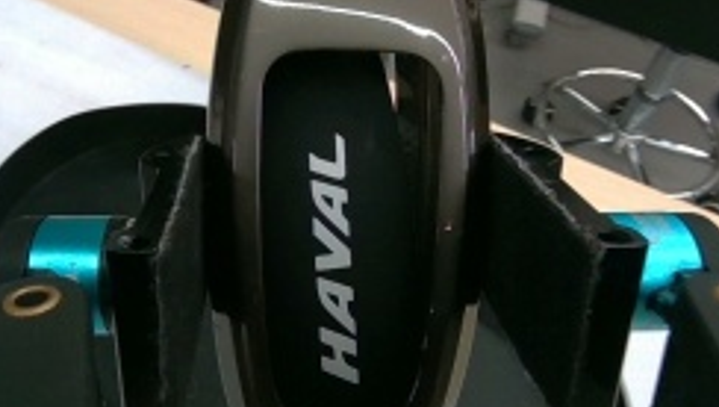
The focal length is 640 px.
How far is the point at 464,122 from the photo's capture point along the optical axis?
80 mm

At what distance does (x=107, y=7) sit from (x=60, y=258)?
1.460ft

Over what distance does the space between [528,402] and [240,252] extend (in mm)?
242

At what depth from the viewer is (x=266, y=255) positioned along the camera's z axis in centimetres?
7.9

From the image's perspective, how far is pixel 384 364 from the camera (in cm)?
8.5

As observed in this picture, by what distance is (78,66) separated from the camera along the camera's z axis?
1.262 ft

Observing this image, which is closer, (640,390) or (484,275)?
(484,275)

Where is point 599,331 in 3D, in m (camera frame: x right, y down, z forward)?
(0.024, 0.013, 0.069)

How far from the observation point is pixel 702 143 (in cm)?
147.0

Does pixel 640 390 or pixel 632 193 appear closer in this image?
pixel 640 390

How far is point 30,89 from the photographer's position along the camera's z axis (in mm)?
366

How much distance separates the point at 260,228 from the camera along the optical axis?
0.079 m

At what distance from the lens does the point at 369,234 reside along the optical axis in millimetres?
81

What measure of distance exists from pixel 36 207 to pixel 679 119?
1500 mm

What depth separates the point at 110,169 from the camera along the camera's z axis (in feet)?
1.098

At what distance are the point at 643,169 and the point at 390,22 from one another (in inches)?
57.75

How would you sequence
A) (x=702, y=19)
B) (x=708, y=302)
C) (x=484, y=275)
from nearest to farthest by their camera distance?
(x=708, y=302) → (x=484, y=275) → (x=702, y=19)

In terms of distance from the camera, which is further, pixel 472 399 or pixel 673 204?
pixel 673 204

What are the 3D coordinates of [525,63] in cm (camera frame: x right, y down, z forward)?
(40.5, -34.9, 162.8)

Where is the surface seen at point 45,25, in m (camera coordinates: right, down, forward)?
(-0.213, -0.121, 0.405)

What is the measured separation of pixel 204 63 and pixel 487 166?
0.376m

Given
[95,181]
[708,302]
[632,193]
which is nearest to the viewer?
[708,302]
